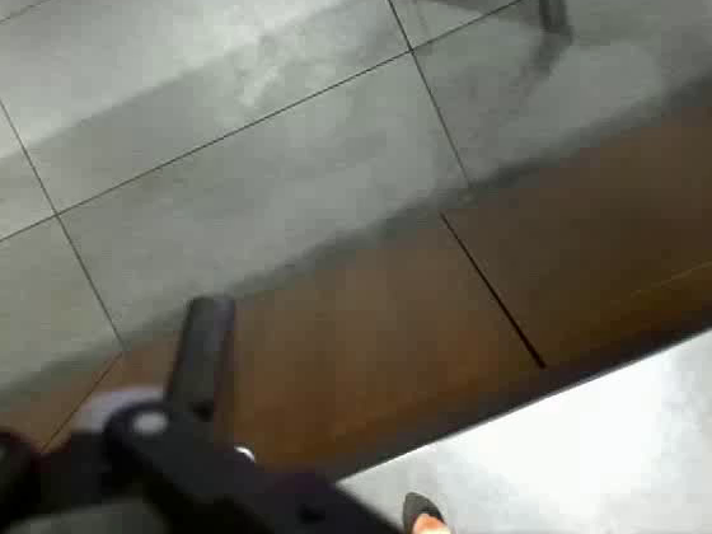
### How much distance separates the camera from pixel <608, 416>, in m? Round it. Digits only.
0.5

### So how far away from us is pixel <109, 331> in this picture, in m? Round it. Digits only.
1.5

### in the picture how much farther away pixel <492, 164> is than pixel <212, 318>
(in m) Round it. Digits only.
1.3

